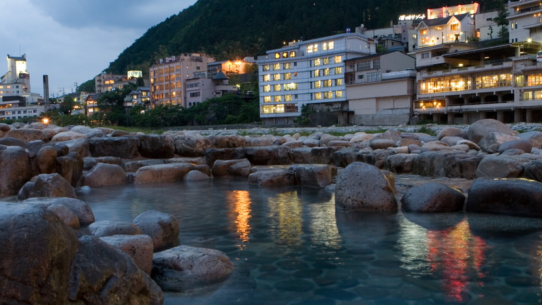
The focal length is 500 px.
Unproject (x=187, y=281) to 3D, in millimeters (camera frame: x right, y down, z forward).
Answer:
(-957, 1495, 5679)

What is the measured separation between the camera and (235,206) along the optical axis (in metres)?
11.3

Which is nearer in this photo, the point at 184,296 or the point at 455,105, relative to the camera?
the point at 184,296

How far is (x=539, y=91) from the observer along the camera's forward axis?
45.7 meters

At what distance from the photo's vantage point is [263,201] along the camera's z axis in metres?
12.0

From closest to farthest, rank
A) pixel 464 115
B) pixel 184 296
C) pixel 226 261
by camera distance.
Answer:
1. pixel 184 296
2. pixel 226 261
3. pixel 464 115

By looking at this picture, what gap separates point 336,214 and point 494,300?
4.82 metres

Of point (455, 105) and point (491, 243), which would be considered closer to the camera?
point (491, 243)

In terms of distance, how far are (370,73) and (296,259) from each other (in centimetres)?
5423

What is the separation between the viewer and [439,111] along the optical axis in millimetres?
51586

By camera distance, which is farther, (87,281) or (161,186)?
(161,186)

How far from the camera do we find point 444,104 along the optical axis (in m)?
53.3

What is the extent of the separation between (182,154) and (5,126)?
7490 mm

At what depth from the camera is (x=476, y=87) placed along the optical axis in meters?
50.5

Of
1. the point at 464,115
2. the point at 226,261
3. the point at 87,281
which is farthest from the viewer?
the point at 464,115

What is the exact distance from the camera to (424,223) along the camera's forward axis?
8568 millimetres

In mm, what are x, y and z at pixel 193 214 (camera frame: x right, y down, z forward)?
(-1636, 1308, 10418)

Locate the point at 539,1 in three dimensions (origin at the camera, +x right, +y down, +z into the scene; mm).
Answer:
(30205, -16970, 55984)

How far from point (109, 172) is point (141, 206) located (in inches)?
201

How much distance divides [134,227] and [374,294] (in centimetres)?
332

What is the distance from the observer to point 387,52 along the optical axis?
59.6m

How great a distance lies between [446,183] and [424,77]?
4343 cm

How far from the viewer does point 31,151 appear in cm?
1446
